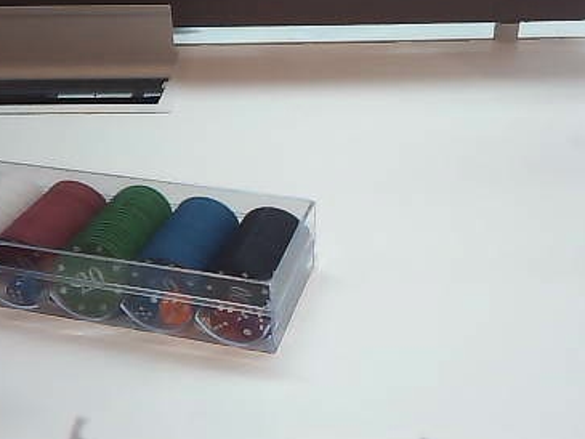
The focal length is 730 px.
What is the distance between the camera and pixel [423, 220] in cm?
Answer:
45 centimeters
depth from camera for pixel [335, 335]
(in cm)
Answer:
37 centimeters
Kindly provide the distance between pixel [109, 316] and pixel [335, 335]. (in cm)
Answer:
11 centimeters
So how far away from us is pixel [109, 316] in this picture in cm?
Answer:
38 centimeters
